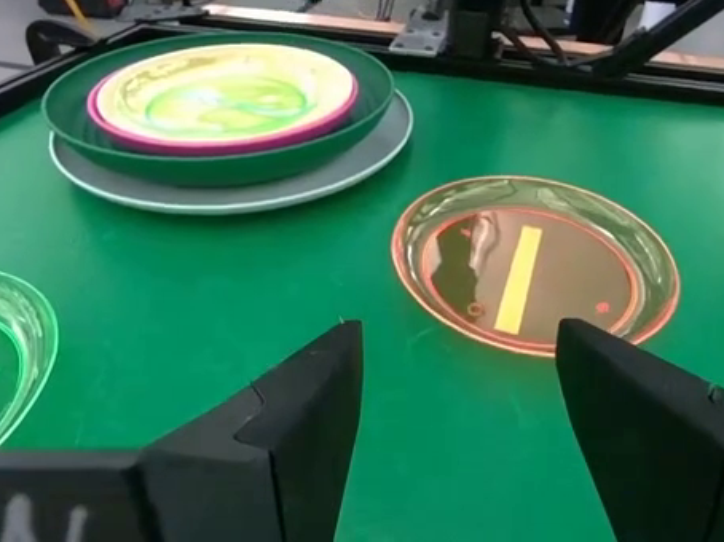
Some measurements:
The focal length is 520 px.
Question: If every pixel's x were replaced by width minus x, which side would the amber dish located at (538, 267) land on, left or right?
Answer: left

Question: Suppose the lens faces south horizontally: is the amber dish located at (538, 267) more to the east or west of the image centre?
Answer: west

